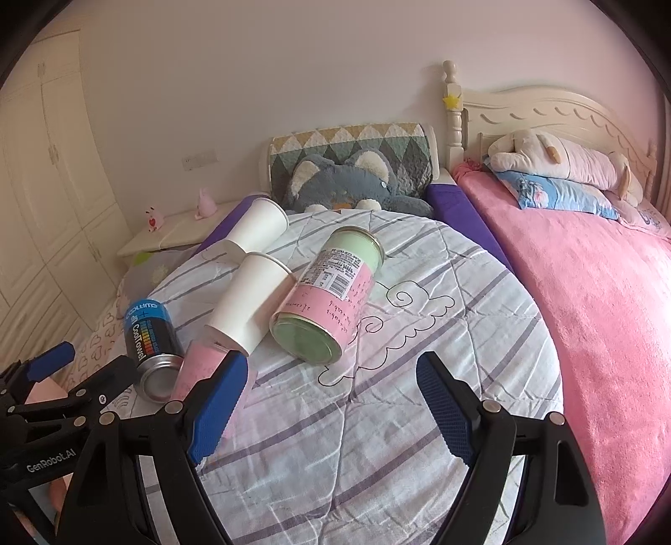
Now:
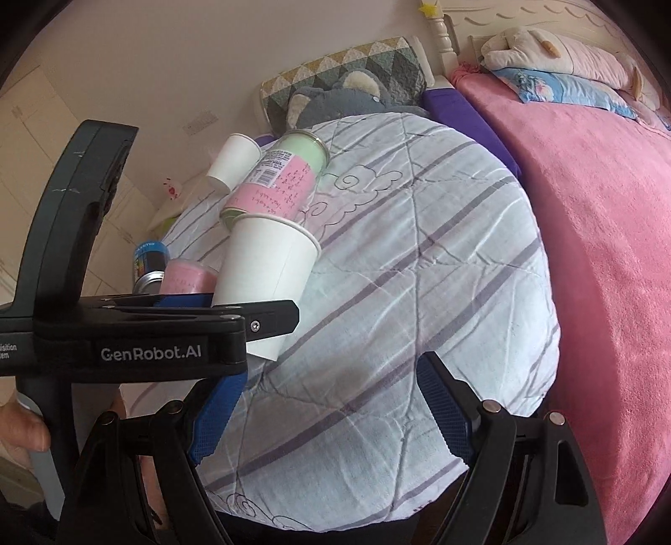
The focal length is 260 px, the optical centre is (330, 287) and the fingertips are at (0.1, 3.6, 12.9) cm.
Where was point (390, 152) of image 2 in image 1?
[438, 271]
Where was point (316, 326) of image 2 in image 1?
[395, 459]
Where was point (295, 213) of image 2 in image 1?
[354, 327]
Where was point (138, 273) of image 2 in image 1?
[142, 347]
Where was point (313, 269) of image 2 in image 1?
[382, 397]
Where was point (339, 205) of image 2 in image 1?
[398, 326]
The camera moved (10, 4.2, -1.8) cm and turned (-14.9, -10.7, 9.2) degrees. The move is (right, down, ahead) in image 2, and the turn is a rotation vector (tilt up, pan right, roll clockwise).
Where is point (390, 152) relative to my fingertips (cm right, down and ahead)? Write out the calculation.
Same point in image 1: (438, 271)
Lens distortion: large, but it mostly cancels out here
Without the rotation = (438, 271) rotated by (14.9, 10.7, -9.2) degrees = (499, 170)
Disparity in x = 499 - 390 = 109 px
Pixels from centre = 499 - 330 = 169 px
Depth = (focal length * move right - pixels from centre * move ahead) / disparity = (260 * 10 - 169 * (-1.8)) / 109 = (2600 - (-304.2)) / 109 = 2904.2 / 109 = 26.6 cm
Right of the camera ≈ 7.0 cm
Down from the camera ≈ -15.7 cm
From the fingertips = (right, down, depth) - fingertips = (7.0, -15.7, 26.6) - (0.1, 3.6, 12.9) = (6.9, -19.3, 13.7) cm
Between the fingers? no
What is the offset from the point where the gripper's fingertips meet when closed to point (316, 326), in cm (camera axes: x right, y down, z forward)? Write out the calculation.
Same point in image 1: (395, 459)
Lens distortion: too large to triangulate
Depth ≈ 17.9 cm
Right of the camera = (x - centre x) * depth / focal length = (316 - 330) * 17.9 / 260 = -1.0 cm
Down from the camera = (y - centre y) * depth / focal length = (326 - 287) * 17.9 / 260 = 2.7 cm
From the fingertips = (right, down, depth) - fingertips = (-1.0, 2.7, 17.9) - (0.1, 3.6, 12.9) = (-1.1, -0.9, 5.0) cm
Between the fingers? no
